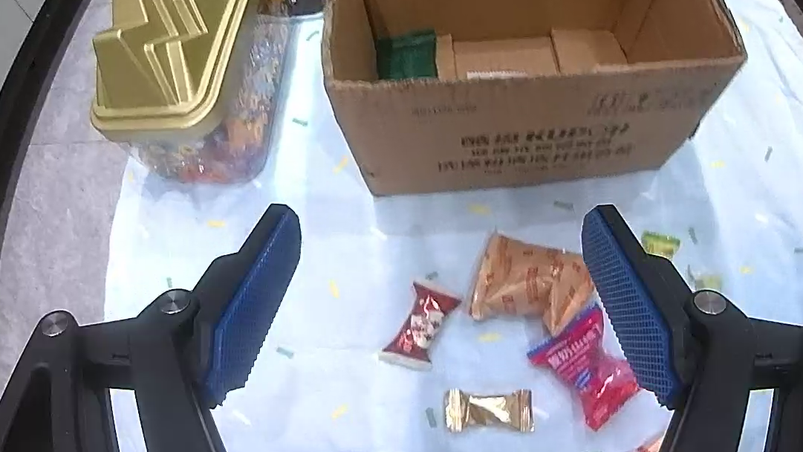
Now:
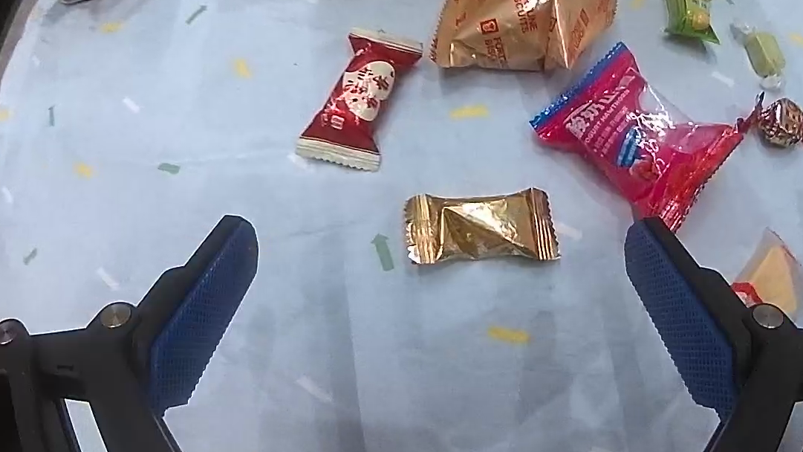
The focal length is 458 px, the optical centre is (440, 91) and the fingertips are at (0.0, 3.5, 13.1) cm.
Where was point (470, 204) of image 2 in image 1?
[485, 399]
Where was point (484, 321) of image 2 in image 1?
out of view
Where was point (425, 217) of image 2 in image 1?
[457, 404]
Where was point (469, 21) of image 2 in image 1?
[495, 290]
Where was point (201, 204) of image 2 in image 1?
[310, 380]
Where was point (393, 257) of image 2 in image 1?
[436, 420]
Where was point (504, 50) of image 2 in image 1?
[516, 309]
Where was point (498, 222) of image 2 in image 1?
[499, 410]
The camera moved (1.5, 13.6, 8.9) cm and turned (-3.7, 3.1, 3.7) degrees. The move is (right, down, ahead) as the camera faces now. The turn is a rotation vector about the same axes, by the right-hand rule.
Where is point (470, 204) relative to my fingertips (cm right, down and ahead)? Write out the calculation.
Same point in image 1: (485, 399)
Lens distortion: too large to triangulate
Depth ≈ 16.8 cm
Right of the camera = (x − centre x) × depth ÷ focal length = (470 − 440) × 16.8 ÷ 458 = 1.1 cm
Down from the camera = (y − centre y) × depth ÷ focal length = (204 − 91) × 16.8 ÷ 458 = 4.1 cm
Offset = (right, down, depth) − fingertips = (1.1, 4.1, 16.8) − (0.0, 3.5, 13.1) = (1.1, 0.6, 3.7) cm
Between the fingers? no
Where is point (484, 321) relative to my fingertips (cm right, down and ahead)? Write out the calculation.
Same point in image 1: out of view, so can't triangulate
Depth ≈ 15.3 cm
Right of the camera ≈ 1.6 cm
Down from the camera ≈ 8.5 cm
Offset = (right, down, depth) − fingertips = (1.6, 8.5, 15.3) − (0.0, 3.5, 13.1) = (1.6, 5.0, 2.2) cm
Between the fingers? no
